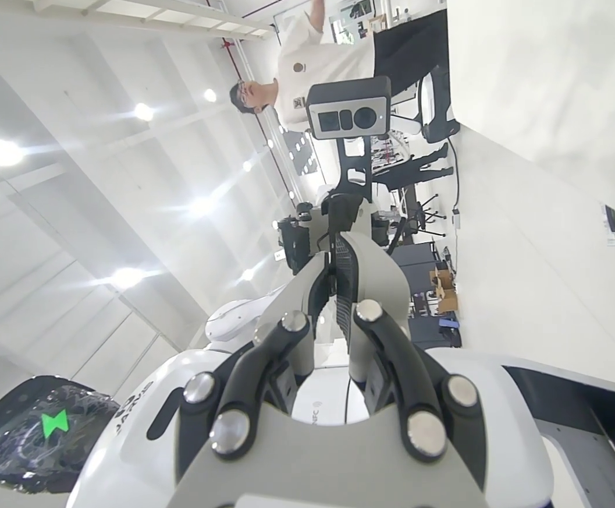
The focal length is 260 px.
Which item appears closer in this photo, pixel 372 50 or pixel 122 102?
pixel 372 50

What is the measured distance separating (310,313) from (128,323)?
4602 millimetres

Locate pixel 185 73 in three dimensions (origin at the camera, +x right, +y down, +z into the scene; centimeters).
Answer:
(-242.9, -365.0, 544.3)

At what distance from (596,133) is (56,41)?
18.318ft

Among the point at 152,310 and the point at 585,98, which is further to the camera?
the point at 152,310

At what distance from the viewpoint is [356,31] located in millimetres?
5283

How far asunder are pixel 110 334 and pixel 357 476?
4501mm

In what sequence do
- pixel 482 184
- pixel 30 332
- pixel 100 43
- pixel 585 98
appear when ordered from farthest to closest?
1. pixel 100 43
2. pixel 30 332
3. pixel 482 184
4. pixel 585 98

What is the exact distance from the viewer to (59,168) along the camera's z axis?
3.434 metres

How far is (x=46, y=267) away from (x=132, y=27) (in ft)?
12.840

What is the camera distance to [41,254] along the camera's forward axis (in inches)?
124.50

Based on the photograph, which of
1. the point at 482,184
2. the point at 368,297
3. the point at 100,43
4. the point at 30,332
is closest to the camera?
the point at 368,297

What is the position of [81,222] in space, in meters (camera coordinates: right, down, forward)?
(-2.884, -0.406, 3.658)

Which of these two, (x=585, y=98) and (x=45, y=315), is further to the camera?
(x=45, y=315)

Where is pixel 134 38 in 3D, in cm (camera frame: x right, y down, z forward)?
(-288.1, -363.9, 462.4)

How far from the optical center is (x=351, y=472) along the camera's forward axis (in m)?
0.061

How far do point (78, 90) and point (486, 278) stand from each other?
5.735 meters

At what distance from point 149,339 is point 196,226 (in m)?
2.051

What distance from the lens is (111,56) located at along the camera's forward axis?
13.908ft

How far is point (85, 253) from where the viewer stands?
359.1 cm

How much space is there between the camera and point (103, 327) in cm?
358.6

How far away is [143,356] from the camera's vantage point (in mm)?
3975

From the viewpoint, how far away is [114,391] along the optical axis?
3.512m
